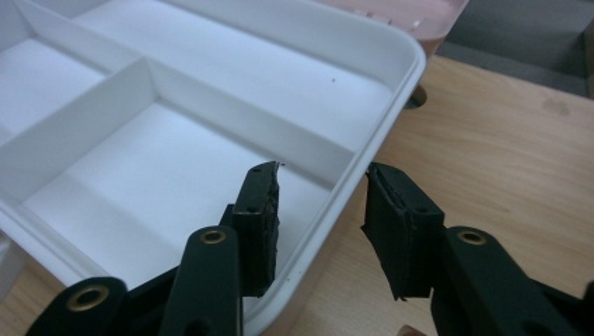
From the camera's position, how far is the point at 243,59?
0.255 m

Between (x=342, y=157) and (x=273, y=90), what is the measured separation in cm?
9.4

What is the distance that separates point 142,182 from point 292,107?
11.4cm

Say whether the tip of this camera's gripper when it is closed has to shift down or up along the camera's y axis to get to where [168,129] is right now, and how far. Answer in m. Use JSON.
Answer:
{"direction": "up", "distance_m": 0.034}

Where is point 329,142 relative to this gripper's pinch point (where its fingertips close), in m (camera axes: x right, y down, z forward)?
(0.010, -0.021, 0.059)

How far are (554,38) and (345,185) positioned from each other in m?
1.900

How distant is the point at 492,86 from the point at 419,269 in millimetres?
335

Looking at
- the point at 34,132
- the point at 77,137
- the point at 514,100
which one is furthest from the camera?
the point at 514,100

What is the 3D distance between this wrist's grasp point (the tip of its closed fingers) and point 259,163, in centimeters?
9.2

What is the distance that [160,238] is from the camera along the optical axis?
16.9 centimetres

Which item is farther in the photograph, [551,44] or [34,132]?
[551,44]

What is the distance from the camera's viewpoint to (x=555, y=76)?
1.272m

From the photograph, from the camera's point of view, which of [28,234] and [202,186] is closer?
[28,234]

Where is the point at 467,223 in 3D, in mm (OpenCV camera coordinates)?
(130, 42, 231)

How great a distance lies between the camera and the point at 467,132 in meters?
0.288

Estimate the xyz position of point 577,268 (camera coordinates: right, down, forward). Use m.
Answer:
(0.196, 0.070, 0.211)

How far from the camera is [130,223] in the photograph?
175 millimetres

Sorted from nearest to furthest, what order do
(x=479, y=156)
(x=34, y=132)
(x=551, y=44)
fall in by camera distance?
(x=34, y=132)
(x=479, y=156)
(x=551, y=44)

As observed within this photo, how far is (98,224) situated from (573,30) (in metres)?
2.084

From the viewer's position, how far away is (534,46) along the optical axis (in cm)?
139.8

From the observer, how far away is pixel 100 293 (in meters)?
0.057

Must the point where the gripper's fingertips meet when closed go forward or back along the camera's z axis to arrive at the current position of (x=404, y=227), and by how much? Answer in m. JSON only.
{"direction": "back", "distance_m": 0.037}

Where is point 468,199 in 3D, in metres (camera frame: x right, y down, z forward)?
(0.138, 0.026, 0.243)

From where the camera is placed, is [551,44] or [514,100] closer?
[514,100]

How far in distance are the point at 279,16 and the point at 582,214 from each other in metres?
0.288

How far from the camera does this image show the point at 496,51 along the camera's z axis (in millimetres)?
1377

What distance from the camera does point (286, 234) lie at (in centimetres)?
17.0
